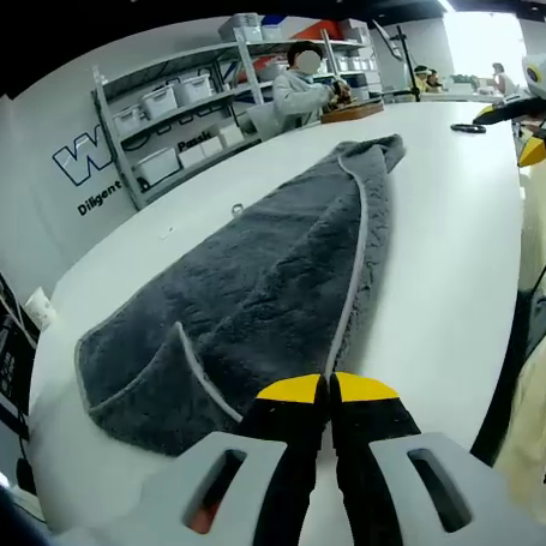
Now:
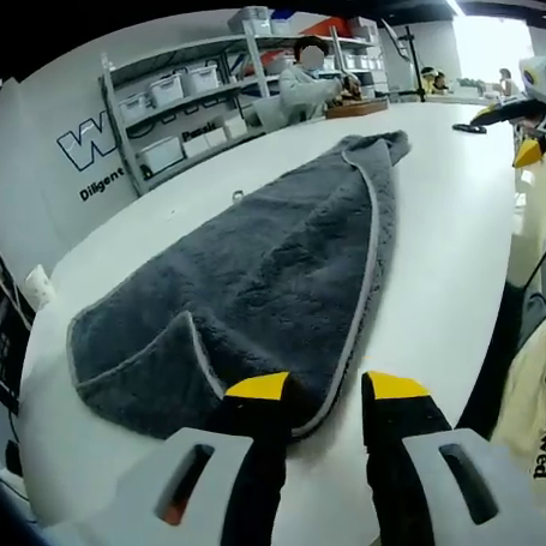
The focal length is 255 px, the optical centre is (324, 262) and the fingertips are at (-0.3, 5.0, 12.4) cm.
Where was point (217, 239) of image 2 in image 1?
[222, 255]
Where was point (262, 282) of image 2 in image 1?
[267, 294]
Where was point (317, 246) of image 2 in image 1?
[321, 258]
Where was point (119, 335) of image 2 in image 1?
[126, 355]
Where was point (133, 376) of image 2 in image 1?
[141, 395]
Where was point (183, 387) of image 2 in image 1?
[188, 401]
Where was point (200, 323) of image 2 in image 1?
[204, 341]
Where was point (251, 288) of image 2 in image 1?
[257, 301]
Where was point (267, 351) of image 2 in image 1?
[277, 368]
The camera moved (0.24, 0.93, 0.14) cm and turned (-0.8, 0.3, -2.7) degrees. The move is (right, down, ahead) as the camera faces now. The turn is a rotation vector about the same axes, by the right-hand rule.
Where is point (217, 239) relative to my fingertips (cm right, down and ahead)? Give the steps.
In image 1: (222, 255)
Lens distortion: small
With the camera's turn undone = (222, 255) rotated by (0.8, -0.3, 2.7) degrees = (221, 247)
Parallax in y = 247 - 239 = 8 px, too small to triangulate
Estimated depth ≈ 30.0 cm
Right of the camera ≈ -13.4 cm
Down from the camera ≈ -2.9 cm
Offset = (right, down, depth) - fingertips = (-13.4, -2.9, 30.0) - (-0.3, 5.0, 12.4) = (-13.1, -7.9, 17.6) cm
Would the fingertips close on that exact spot? no
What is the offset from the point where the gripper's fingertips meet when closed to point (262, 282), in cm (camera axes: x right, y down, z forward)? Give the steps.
In image 1: (267, 294)
Lens distortion: small
With the camera's turn undone = (267, 294) rotated by (0.8, -0.3, 2.7) degrees = (264, 288)
Parallax in y = 288 - 282 = 6 px, too small to triangulate
Estimated depth ≈ 21.3 cm
Right of the camera = (x - centre x) * depth / focal length = (262 - 324) * 21.3 / 255 = -5.2 cm
Down from the camera = (y - centre y) * depth / focal length = (282 - 262) * 21.3 / 255 = 1.7 cm
Offset = (right, down, depth) - fingertips = (-5.2, 1.7, 21.3) - (-0.3, 5.0, 12.4) = (-4.9, -3.3, 8.9) cm
Would the fingertips close on that exact spot? no
